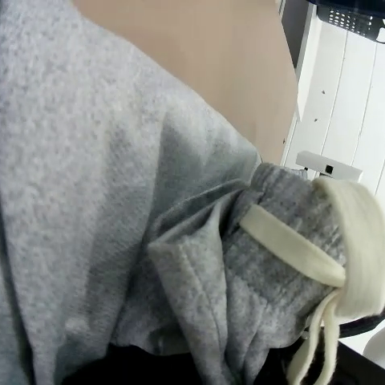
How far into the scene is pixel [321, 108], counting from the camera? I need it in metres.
Looks like 1.393 m.
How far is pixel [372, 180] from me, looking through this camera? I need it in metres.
1.381 m, roughly.
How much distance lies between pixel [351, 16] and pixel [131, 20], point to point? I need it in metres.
I get 0.880 m.
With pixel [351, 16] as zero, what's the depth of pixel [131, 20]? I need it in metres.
-0.570 m.
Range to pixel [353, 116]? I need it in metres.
1.349 m or so.
